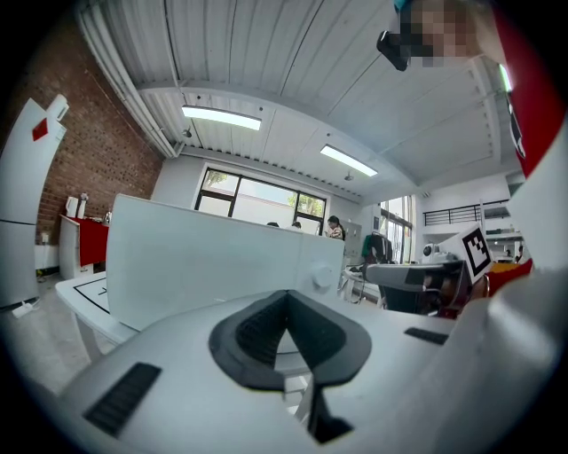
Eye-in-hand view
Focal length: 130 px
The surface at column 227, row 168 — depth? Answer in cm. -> about 291.0 cm
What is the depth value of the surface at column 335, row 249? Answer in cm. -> about 25.2 cm
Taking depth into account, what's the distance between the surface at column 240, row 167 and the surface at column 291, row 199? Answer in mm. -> about 1547 mm
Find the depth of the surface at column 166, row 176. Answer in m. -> about 2.378 m
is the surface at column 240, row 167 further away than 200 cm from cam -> yep
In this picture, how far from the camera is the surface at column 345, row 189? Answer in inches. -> about 145.2 in
